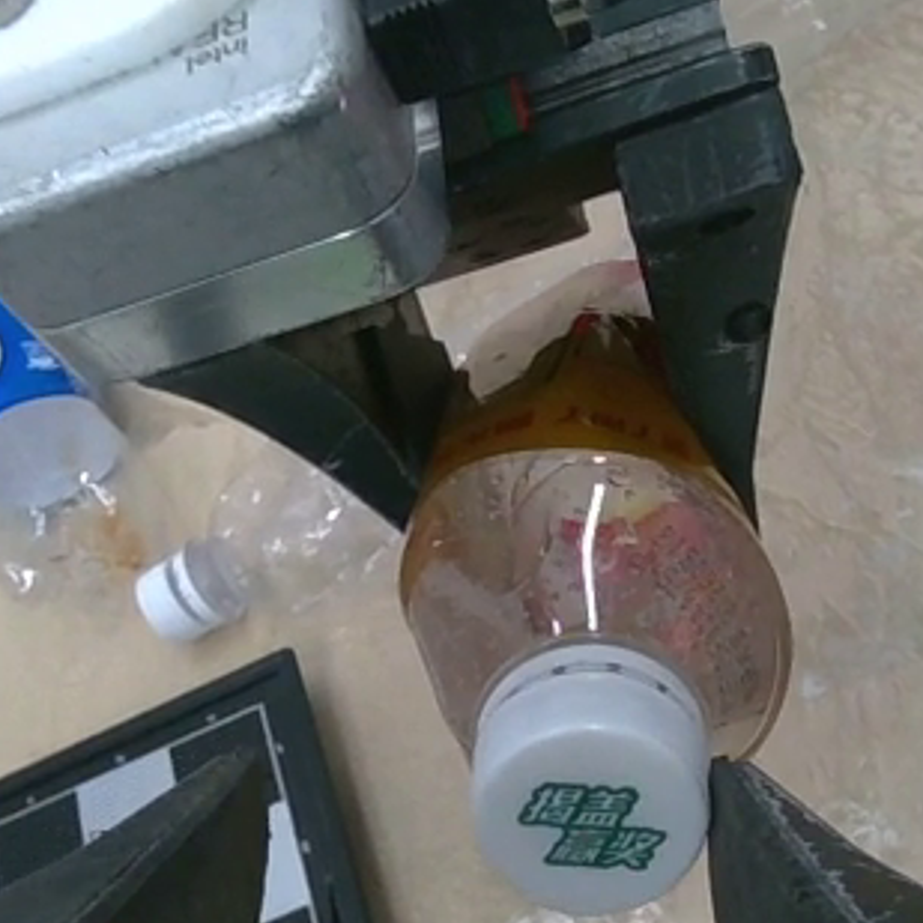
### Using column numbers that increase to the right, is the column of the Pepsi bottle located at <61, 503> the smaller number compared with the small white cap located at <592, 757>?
Yes.

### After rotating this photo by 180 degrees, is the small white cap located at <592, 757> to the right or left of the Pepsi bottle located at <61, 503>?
Left.

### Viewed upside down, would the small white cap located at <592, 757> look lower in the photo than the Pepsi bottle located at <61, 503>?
No.

